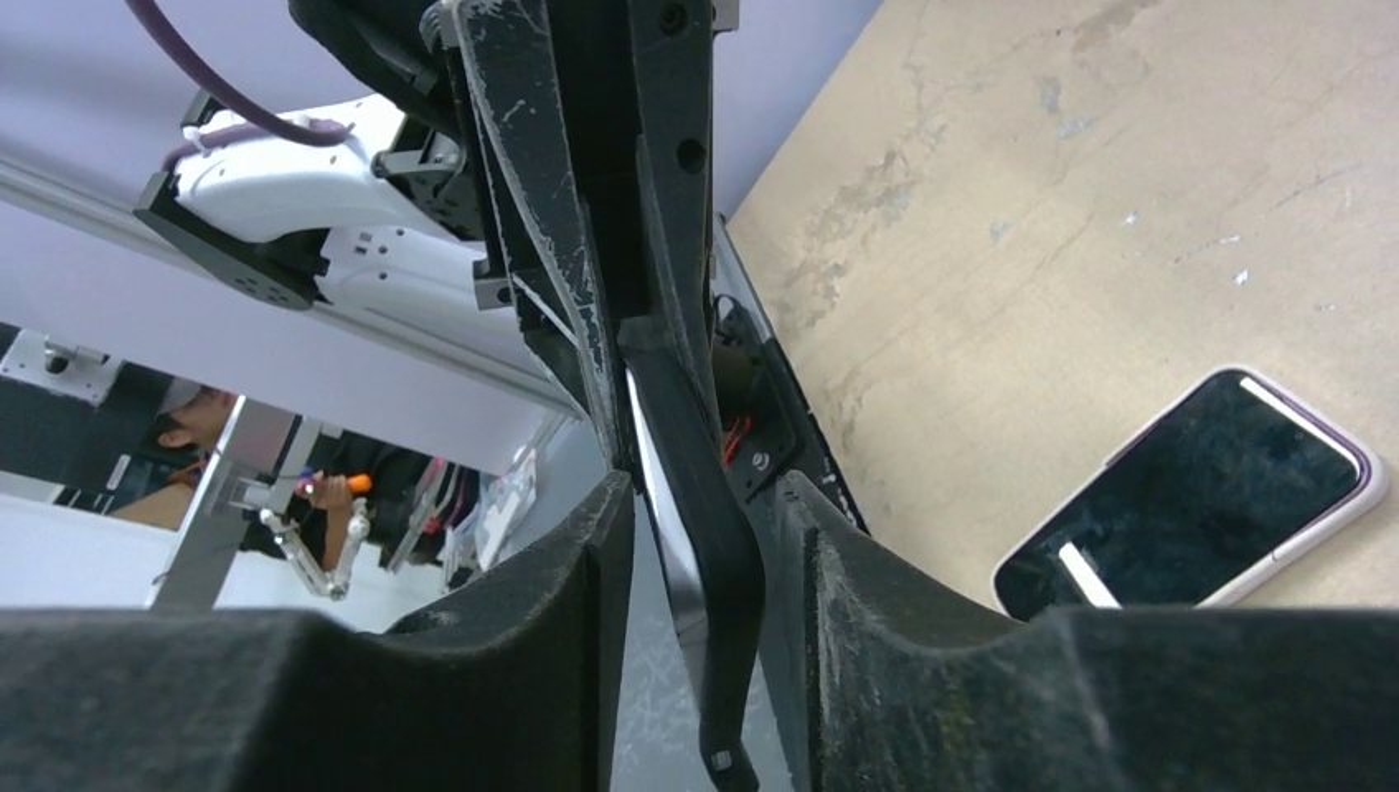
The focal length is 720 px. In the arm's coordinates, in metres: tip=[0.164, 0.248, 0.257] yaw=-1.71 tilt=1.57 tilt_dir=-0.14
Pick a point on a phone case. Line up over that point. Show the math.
Phone case: at (1361, 452)
Where the gripper would land: (705, 480)
Error right in the picture: about 0.070 m
Error up in the picture: about 0.062 m
Picture right, in the arm's axes = (cos(yaw), sin(yaw)) = (cos(-1.71), sin(-1.71)) = (-0.139, -0.990)
Picture up, in the arm's axes = (-sin(yaw), cos(yaw)) = (0.990, -0.139)
Move = error right * picture right + error up * picture up = 0.070 * (-0.139, -0.990) + 0.062 * (0.990, -0.139) = (0.052, -0.078) m
New position = tip + move = (0.164, 0.248) + (0.052, -0.078) = (0.216, 0.170) m
Length of the move = sqrt(0.052^2 + (-0.078)^2) = 0.094 m
Lined up before moving (within 0.02 m)? 0.094 >= 0.02, so no
